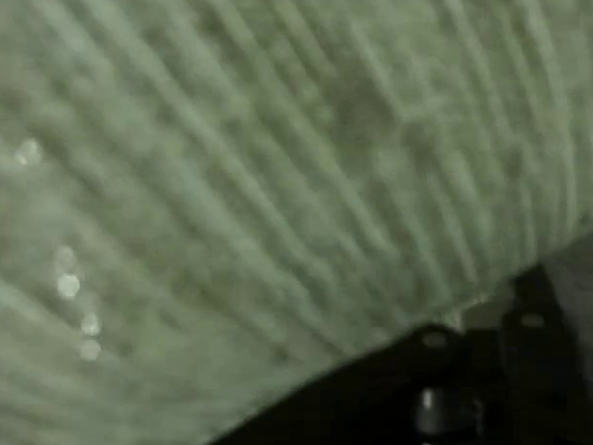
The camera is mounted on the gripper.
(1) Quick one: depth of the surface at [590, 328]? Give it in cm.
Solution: 11.9 centimeters
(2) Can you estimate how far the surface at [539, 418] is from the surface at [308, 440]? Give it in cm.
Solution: 3.1 centimeters
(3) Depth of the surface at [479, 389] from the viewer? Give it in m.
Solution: 0.120 meters
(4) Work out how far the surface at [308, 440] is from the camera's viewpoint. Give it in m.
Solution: 0.098 meters
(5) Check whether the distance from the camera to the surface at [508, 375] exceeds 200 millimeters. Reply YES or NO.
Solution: NO
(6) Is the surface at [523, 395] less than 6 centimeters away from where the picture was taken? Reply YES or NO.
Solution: NO
